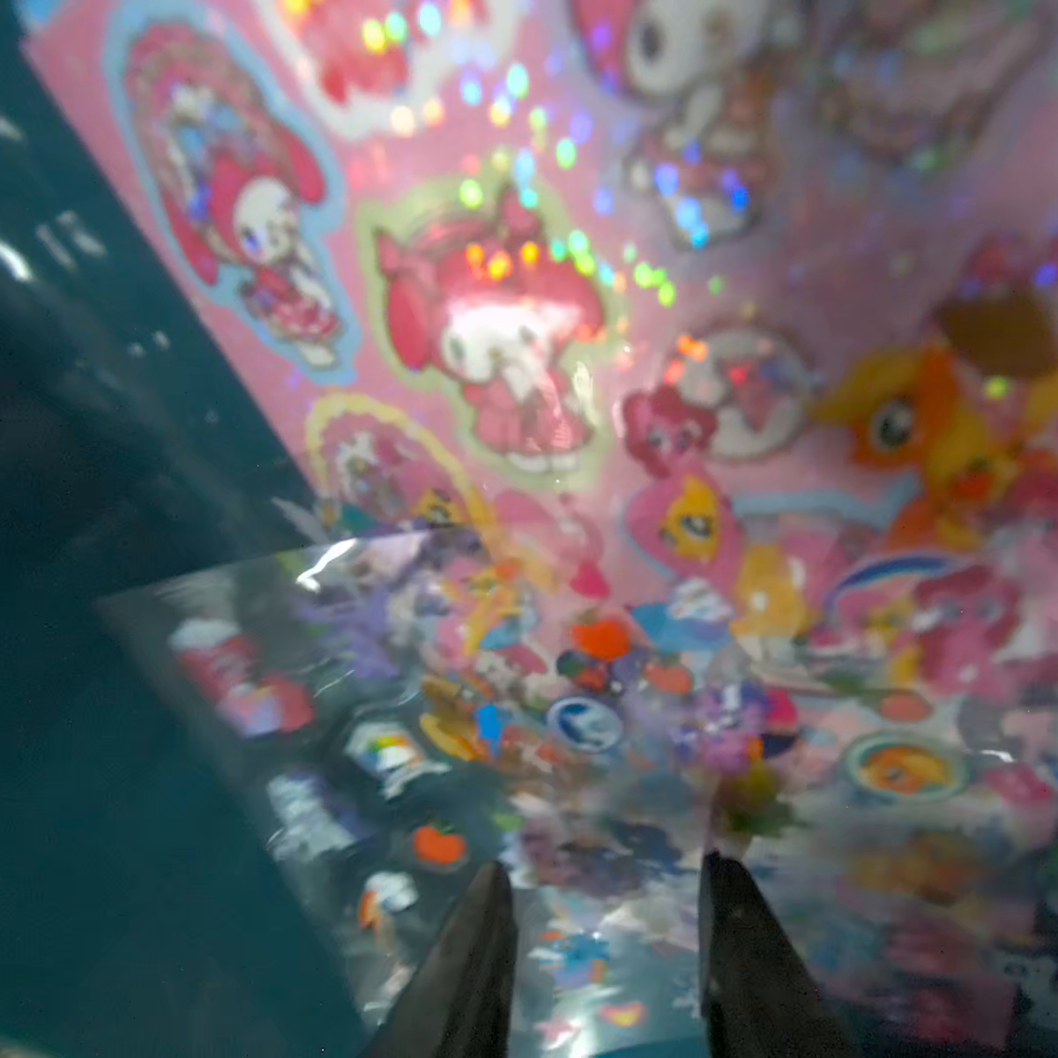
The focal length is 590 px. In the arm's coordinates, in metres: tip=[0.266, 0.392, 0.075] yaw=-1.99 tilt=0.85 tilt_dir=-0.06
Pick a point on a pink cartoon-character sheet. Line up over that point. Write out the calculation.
Pink cartoon-character sheet: pixel (711, 295)
Spot straight below the gripper: (622, 872)
Offset right in the picture ≈ 0.031 m
Offset up in the picture ≈ 0.058 m
Picture right, in the arm's axes = (cos(yaw), sin(yaw)) = (cos(-1.99), sin(-1.99)) = (-0.407, -0.913)
Picture up, in the arm's axes = (-sin(yaw), cos(yaw)) = (0.913, -0.407)
Move = offset right * picture right + offset up * picture up = 0.031 * (-0.407, -0.913) + 0.058 * (0.913, -0.407) = (0.040, -0.052) m
Target = tip + move = (0.266, 0.392) + (0.040, -0.052) = (0.306, 0.340) m
Distance to move = sqrt(0.040^2 + (-0.052)^2) = 0.066 m
Lined up already (within 0.02 m)? 0.066 >= 0.02, so no
